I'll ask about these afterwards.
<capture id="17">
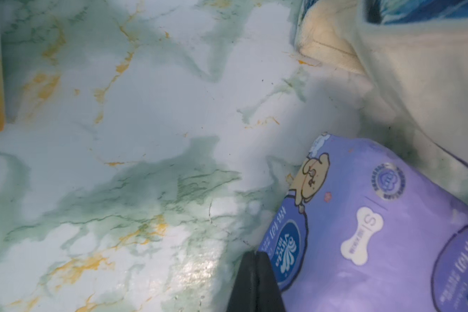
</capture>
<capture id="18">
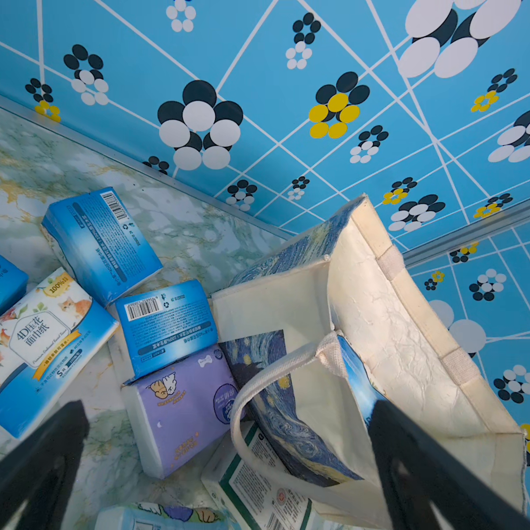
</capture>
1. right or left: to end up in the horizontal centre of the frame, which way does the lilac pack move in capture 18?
right
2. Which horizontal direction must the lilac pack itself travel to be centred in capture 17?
left
